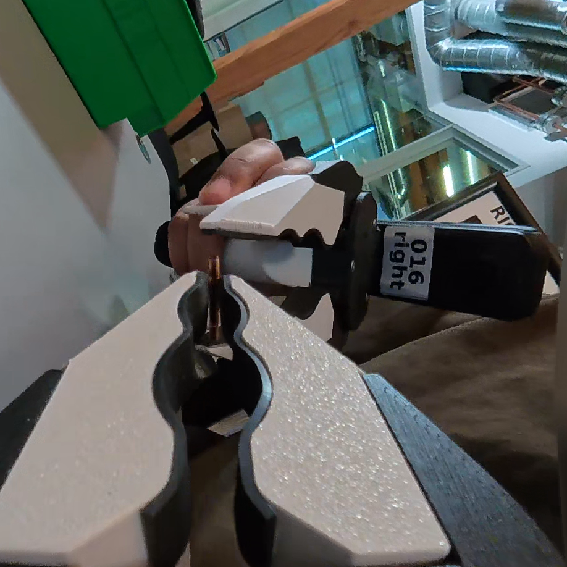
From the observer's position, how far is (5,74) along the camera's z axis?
10.13 inches

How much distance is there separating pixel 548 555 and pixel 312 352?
50 mm

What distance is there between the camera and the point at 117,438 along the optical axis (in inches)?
2.99

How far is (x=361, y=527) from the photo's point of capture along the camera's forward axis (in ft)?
0.219

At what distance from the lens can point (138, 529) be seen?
63 mm

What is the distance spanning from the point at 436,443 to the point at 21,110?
0.269 m

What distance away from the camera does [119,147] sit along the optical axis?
445 millimetres

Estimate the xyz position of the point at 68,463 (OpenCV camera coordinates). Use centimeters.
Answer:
(-3.3, 2.8, 7.0)

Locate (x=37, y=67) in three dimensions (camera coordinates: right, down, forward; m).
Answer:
(-0.160, -0.137, 0.315)

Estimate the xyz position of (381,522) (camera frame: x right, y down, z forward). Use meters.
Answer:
(0.013, 0.033, 0.068)

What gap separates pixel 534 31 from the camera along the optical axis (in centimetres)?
308.4

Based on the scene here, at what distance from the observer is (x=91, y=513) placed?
64 millimetres

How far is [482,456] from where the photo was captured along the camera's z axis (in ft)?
1.026

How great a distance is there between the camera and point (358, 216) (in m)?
0.257
